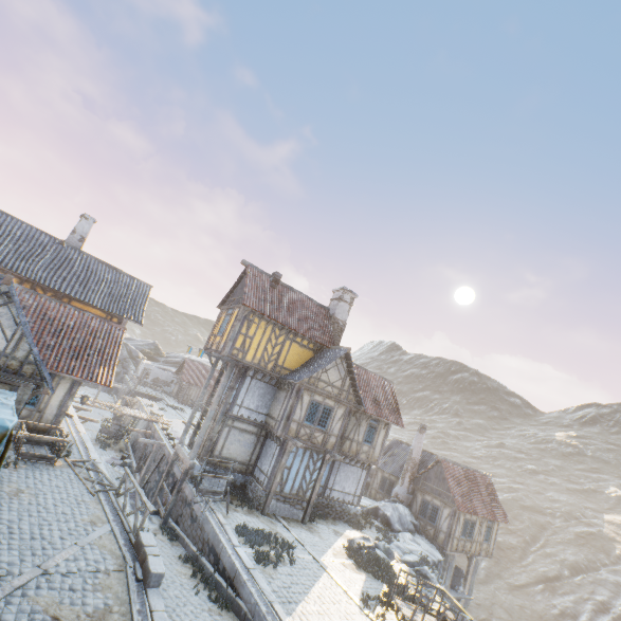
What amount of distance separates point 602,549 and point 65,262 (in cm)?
7154

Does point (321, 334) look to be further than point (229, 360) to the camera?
Yes

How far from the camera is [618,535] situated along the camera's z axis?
168ft

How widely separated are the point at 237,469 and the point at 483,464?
241 feet

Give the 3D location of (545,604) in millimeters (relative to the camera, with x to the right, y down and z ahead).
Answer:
(26053, 32823, 37106)

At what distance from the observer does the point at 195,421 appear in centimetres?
3630

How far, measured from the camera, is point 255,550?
12.9m

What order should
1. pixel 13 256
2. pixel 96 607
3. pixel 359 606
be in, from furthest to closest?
pixel 13 256, pixel 359 606, pixel 96 607

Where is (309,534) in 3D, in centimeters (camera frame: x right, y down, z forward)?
(-8, 1167, 1712)

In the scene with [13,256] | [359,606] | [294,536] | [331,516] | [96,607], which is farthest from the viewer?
[331,516]

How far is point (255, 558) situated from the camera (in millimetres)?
12359

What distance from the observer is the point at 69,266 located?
68.9 ft

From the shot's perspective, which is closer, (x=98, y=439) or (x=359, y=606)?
(x=359, y=606)

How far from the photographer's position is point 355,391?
67.6 ft

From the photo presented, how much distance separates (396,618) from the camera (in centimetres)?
1235

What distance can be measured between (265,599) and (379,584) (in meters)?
6.93

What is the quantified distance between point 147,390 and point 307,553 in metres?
37.5

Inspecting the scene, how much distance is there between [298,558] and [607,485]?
83.6 metres

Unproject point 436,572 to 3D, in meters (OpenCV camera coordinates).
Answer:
(7.36, 15.46, 19.49)

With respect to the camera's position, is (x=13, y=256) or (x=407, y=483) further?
(x=407, y=483)

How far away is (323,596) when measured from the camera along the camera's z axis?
11.9 m

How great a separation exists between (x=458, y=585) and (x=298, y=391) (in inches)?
878

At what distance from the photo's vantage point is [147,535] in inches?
405
